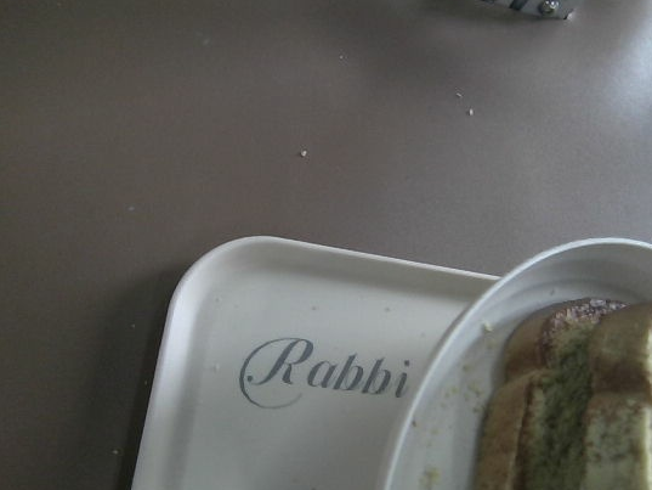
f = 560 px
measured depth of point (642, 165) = 295 mm
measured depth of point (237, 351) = 213 mm
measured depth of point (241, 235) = 231 mm
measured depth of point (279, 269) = 226 mm
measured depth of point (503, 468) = 162 mm
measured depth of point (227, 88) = 251 mm
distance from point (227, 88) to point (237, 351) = 116 mm
